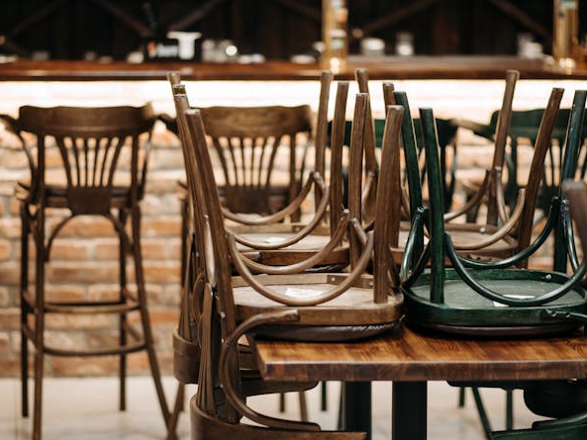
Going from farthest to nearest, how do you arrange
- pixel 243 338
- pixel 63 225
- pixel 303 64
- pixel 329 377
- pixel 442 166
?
pixel 303 64, pixel 63 225, pixel 442 166, pixel 243 338, pixel 329 377

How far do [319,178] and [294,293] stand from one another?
40.8 inches

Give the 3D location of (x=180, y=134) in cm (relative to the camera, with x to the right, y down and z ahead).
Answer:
(-22, -16, 321)

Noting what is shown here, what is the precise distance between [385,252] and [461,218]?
11.9ft

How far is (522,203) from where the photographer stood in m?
3.52

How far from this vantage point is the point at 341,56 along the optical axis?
654 centimetres

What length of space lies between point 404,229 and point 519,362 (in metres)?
2.11

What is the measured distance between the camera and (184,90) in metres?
3.33

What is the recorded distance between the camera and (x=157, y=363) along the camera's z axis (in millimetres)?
5703

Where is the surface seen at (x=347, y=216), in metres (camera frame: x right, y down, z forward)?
(0.10, -0.01, 3.03)

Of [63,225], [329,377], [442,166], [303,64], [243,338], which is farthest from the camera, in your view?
[303,64]

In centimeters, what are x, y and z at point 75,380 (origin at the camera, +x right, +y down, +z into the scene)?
(-80, 59, 612)

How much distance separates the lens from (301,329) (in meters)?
2.67

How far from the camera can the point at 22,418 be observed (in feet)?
18.0

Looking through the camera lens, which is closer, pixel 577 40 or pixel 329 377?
pixel 329 377

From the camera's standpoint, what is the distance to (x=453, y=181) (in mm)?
5342

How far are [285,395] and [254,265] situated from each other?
2.70m

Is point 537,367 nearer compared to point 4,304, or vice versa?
point 537,367

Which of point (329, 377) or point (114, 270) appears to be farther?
point (114, 270)

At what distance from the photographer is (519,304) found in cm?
270

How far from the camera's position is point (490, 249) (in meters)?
4.12

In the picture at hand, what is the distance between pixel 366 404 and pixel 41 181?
5.46 feet

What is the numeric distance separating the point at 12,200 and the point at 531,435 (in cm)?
369
